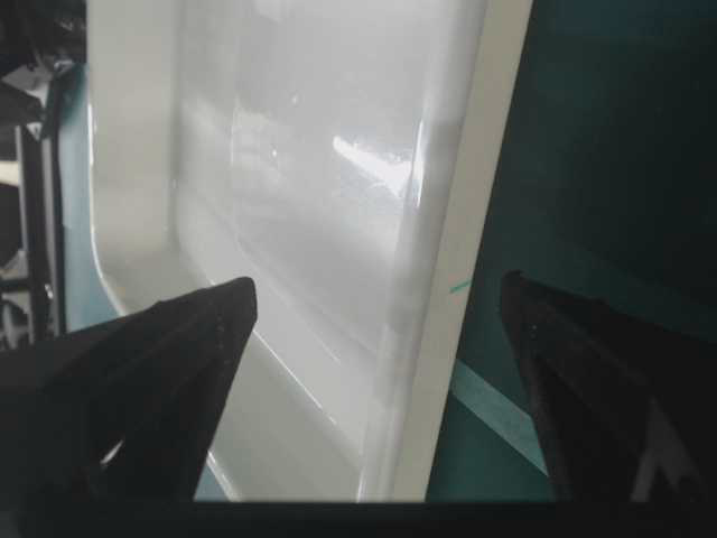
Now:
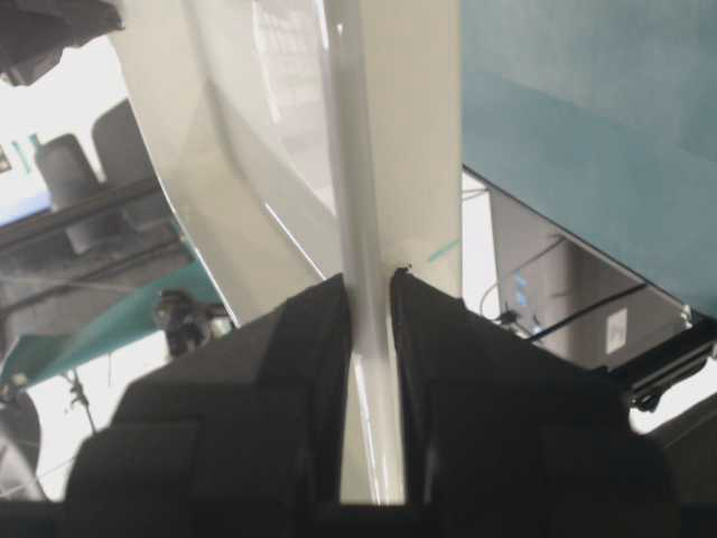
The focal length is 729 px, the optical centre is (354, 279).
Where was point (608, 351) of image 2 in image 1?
out of view
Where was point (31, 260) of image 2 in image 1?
out of view
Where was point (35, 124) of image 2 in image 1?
out of view
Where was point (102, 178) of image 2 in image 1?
out of view
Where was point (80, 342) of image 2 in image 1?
out of view
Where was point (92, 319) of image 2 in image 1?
out of view
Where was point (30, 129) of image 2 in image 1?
out of view
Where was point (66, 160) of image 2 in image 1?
out of view
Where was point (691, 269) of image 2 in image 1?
out of view
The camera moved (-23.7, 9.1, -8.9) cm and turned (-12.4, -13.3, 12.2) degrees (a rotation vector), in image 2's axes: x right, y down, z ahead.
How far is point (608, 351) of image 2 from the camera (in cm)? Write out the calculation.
In image 1: out of view, so can't triangulate
Estimated depth ~ 127.5 cm
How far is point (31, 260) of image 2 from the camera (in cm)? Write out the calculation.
In image 1: out of view, so can't triangulate
Estimated depth ~ 246.4 cm
